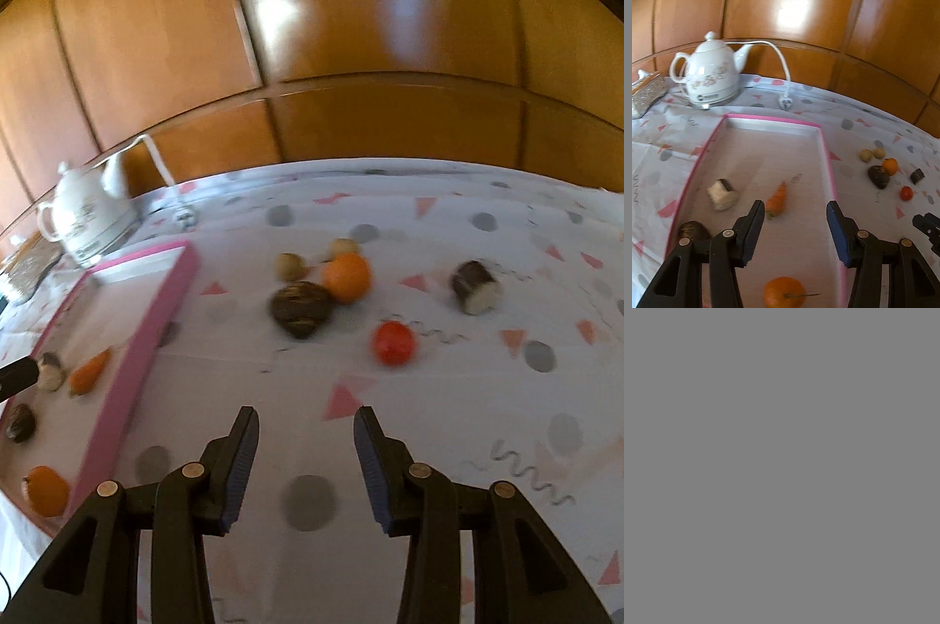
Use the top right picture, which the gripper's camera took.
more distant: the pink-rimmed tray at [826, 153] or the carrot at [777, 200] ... The pink-rimmed tray.
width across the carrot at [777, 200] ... 2 centimetres.
